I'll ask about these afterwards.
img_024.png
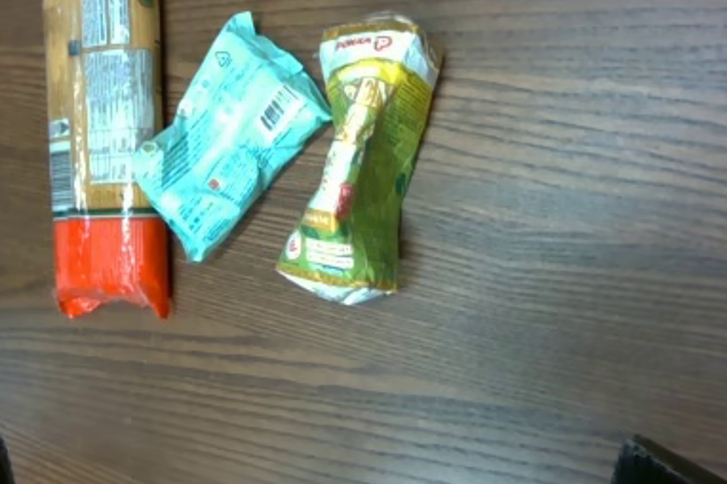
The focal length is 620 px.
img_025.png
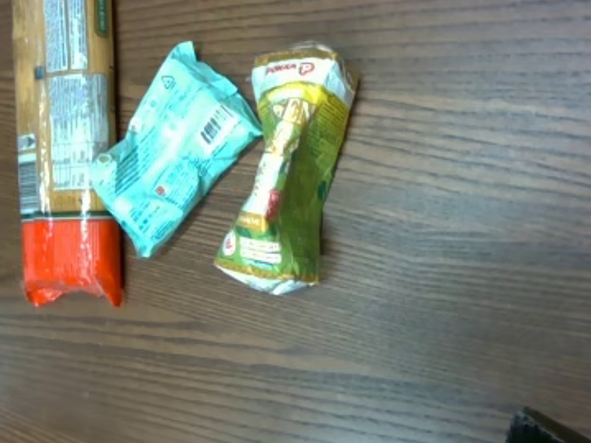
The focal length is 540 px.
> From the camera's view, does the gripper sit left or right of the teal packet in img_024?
Right
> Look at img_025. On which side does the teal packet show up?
Left
